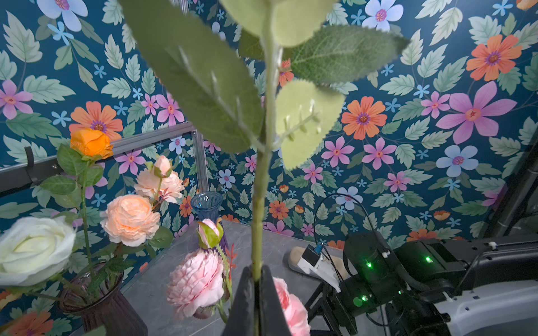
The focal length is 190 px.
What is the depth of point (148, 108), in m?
0.60
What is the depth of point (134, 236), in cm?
27.0
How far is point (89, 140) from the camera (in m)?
0.39
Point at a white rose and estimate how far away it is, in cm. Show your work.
Location: (36, 244)
Opposite edges: (37, 218), (37, 283)
Size in the image = 283 - 218 = 65 px
Real size ≈ 5.4 cm
Depth = focal length × real size / size in the image = 190 × 5.4 / 65 = 15.8 cm
